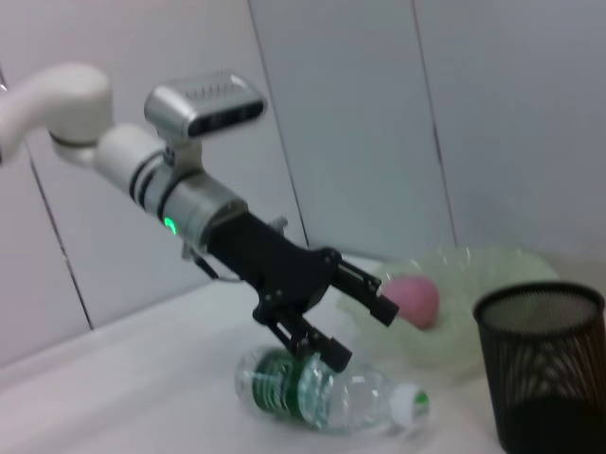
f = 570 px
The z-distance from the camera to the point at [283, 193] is 41.7 inches.
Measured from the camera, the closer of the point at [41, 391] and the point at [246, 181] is the point at [41, 391].
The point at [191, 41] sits 37.1 inches from the camera.
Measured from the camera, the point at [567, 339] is 13.8 inches away.
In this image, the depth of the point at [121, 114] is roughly 35.2 inches.
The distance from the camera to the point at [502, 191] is 25.2 inches.
